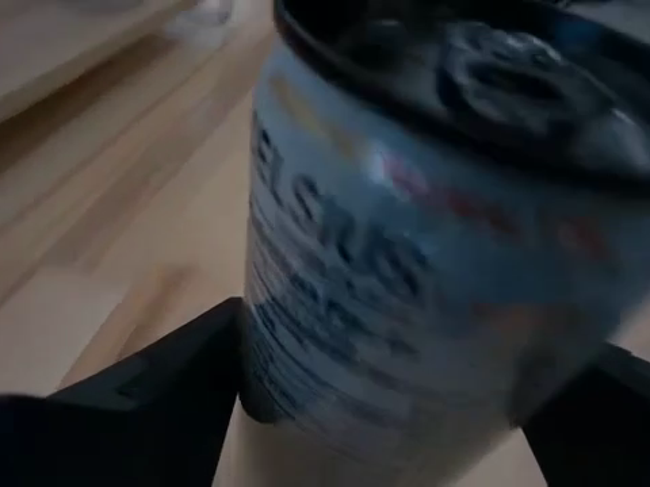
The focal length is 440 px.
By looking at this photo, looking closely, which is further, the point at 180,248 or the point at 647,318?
the point at 647,318

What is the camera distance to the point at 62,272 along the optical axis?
215mm

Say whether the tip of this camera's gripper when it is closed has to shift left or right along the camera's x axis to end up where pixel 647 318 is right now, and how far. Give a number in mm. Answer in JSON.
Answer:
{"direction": "right", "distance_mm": 195}

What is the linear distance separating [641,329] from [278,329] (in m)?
0.285

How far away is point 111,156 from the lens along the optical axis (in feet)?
0.931

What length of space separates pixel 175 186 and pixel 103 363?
0.123m

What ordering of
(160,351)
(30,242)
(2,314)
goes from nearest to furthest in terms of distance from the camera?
(160,351) → (2,314) → (30,242)

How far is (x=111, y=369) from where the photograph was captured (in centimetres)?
6.6

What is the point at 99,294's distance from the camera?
21.0cm

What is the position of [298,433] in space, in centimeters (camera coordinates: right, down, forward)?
(-0.5, 3.6, 8.2)

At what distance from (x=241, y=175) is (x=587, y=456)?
257mm

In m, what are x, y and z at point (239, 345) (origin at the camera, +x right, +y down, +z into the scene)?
(-0.017, 0.021, 0.090)

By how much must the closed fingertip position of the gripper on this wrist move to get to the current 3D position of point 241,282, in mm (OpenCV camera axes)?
(-58, 0, 123)

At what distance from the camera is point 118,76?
13.99 inches

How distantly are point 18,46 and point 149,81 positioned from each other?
0.101 metres

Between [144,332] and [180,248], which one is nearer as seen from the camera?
[144,332]

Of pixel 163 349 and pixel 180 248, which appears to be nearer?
pixel 163 349

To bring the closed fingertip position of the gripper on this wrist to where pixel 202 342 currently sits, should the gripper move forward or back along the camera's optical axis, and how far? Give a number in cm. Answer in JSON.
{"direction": "back", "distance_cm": 3.3}

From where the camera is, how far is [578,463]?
0.078m

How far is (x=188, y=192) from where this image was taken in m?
0.274

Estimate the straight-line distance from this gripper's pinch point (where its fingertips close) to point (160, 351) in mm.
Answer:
55

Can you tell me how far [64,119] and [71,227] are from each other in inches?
4.27

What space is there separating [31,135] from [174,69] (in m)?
0.140

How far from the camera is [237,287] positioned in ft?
0.750

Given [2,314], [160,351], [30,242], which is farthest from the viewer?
[30,242]

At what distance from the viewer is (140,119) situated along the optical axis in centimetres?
31.8

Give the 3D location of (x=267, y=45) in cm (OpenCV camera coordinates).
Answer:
(-6.0, -20.8, 46.2)
